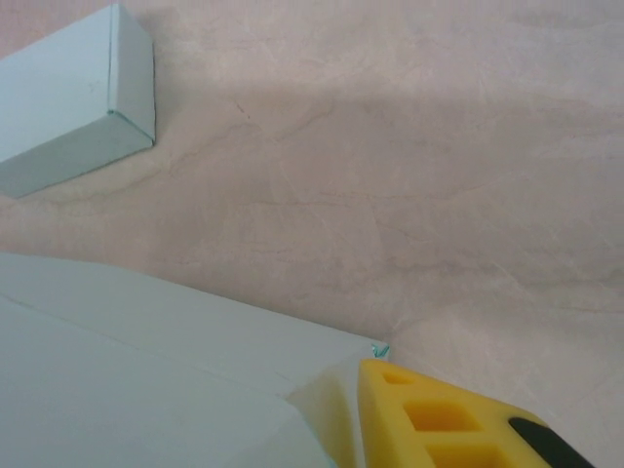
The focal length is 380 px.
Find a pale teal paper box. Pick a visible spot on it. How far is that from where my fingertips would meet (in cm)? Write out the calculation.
Where the fingertips would meet: pixel (313, 379), depth ≈ 9.3 cm
Pale teal paper box: pixel (76, 90), depth ≈ 27.2 cm
Ahead = object depth - fingertip depth = 27.2 - 9.3 = 17.9 cm
Right of the fingertips ≈ -16.7 cm
Down from the fingertips ≈ -13.9 cm
Distance = √(ahead² + right² + down²) = √(17.9² + (-16.7)² + (-13.9)²) = 28.2 cm
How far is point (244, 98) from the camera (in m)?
0.274
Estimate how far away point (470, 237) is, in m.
0.199
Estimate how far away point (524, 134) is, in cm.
20.4
